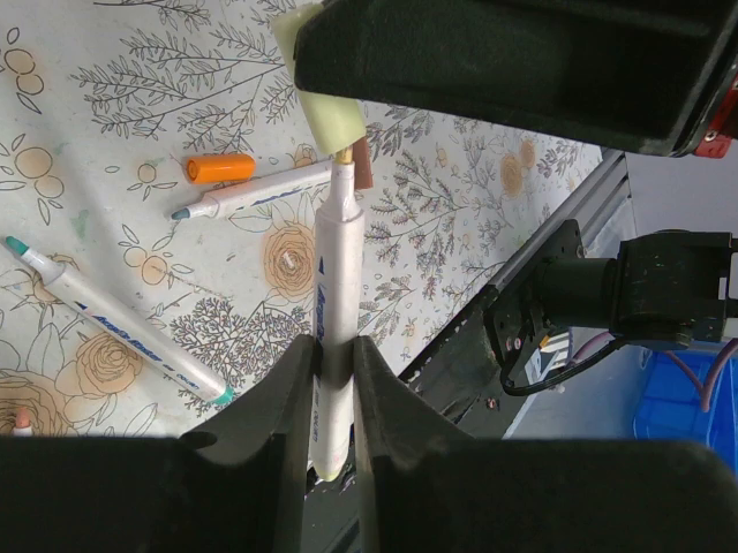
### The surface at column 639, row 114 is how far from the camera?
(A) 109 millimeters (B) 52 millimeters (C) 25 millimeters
A

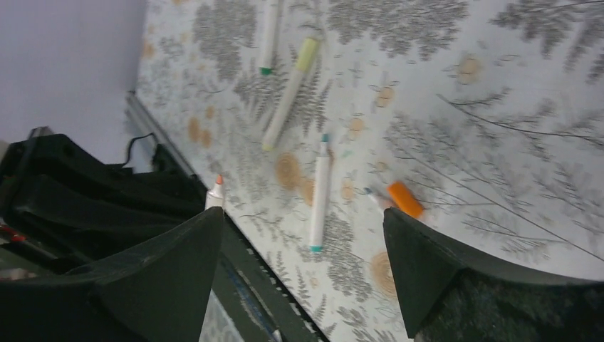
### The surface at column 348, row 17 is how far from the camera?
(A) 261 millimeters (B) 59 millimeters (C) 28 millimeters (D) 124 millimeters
A

